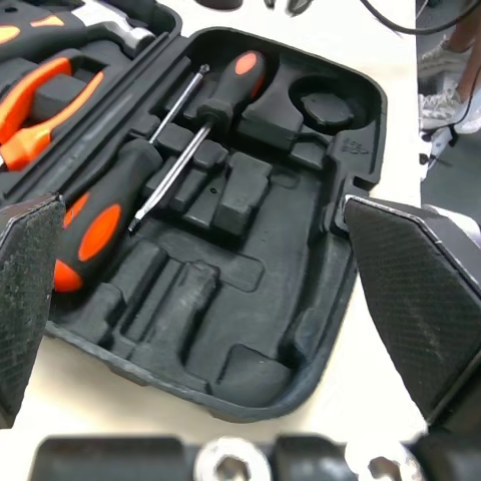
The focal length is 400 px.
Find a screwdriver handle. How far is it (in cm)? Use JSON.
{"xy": [242, 77], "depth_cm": 25.0}
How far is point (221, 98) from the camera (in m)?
0.239
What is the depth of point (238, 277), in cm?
19.7
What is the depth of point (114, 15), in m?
0.292
